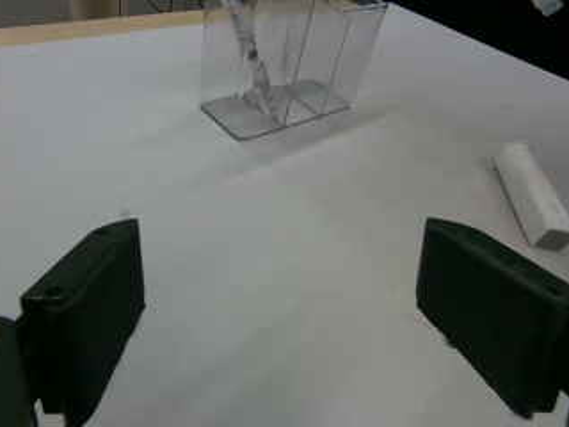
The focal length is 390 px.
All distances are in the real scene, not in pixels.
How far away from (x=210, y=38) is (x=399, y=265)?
0.19m

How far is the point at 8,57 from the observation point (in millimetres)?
307

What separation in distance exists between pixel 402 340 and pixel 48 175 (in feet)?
0.72

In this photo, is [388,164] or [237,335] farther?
[388,164]

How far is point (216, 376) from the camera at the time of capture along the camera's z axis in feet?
0.53

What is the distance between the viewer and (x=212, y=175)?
25.1 centimetres

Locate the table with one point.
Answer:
[8, 152]

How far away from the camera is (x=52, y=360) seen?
60 mm

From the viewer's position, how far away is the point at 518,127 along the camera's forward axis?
0.39m

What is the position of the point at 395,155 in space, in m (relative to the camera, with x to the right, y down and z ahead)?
(0.086, -0.045, 0.311)

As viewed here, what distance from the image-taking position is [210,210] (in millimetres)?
228

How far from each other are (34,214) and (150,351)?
105 millimetres

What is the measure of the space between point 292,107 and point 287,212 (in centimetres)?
9.7

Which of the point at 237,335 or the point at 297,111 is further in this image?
the point at 297,111

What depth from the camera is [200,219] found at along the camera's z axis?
22.1 cm

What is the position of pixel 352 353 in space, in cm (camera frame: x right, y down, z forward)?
(3.1, 6.5, 18.2)

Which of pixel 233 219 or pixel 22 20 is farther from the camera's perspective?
pixel 22 20

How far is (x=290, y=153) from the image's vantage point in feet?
0.94
